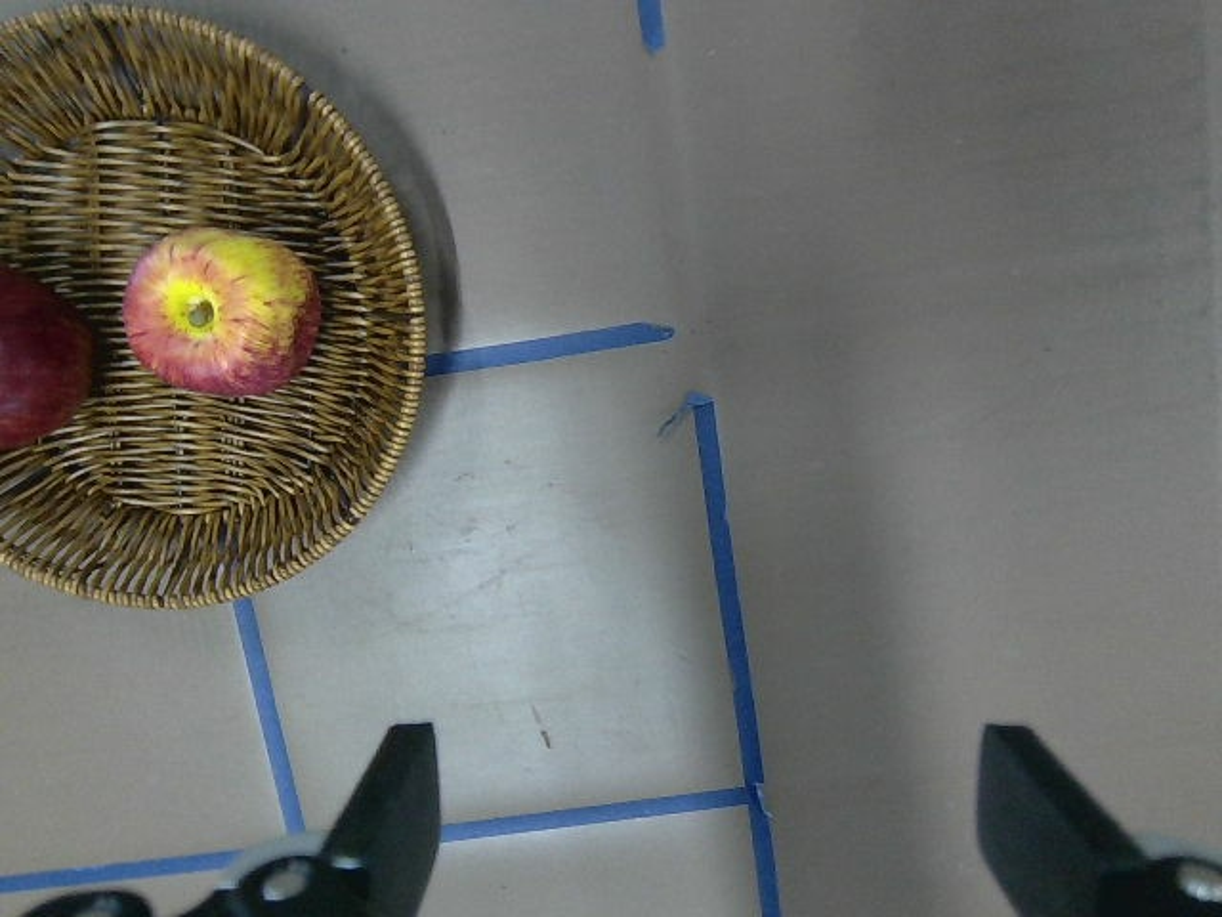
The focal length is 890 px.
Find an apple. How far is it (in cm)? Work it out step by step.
Position in the image: (222, 310)
Edges: (201, 392), (241, 233)
Size in the image = √((241 − 201)² + (392 − 233)²) = 164 px
Physical size ≈ 6.4 cm
Depth = focal length × physical size ÷ size in the image = 890 × 6.4 ÷ 164 = 34.7 cm
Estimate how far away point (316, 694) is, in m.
0.444
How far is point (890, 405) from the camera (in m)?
0.412
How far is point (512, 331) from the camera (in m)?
0.408
